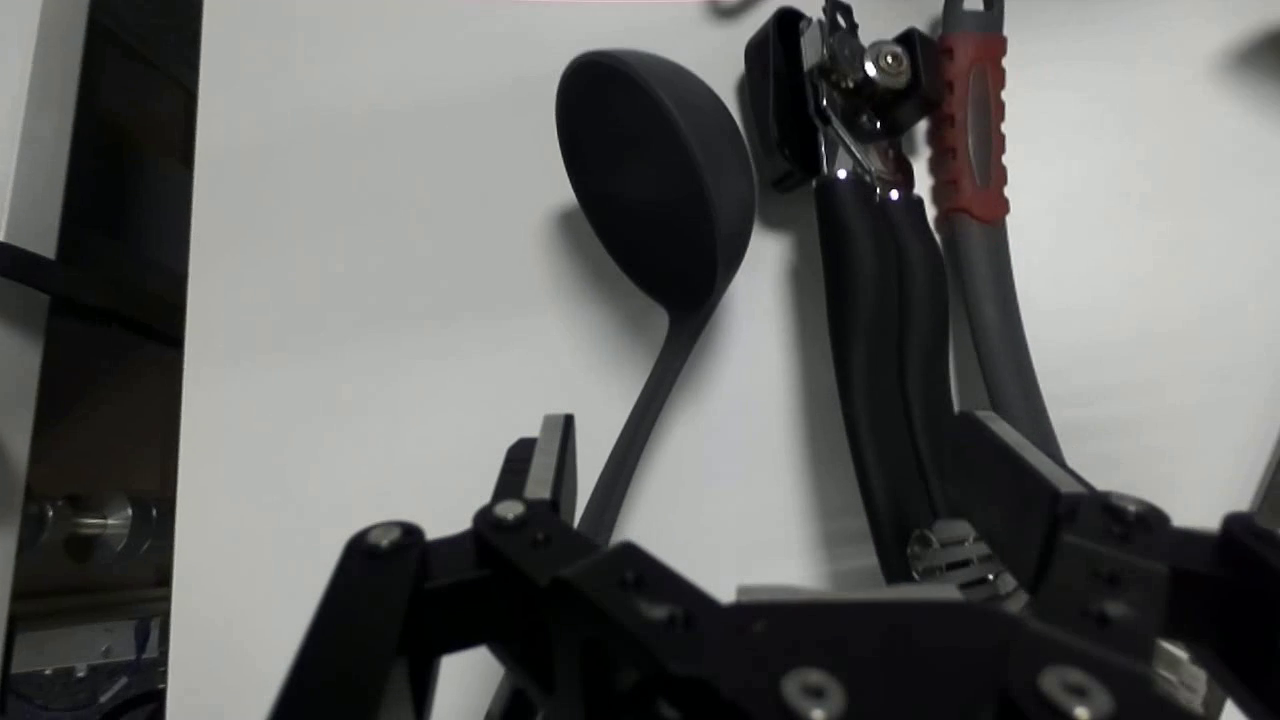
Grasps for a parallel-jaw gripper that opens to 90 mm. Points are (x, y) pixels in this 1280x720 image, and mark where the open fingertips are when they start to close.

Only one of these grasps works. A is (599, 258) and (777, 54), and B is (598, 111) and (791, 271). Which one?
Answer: A

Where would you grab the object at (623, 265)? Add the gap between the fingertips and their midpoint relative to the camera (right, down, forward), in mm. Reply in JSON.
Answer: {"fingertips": [[558, 210], [828, 160]], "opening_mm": 81, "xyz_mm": [18, -51, 203]}

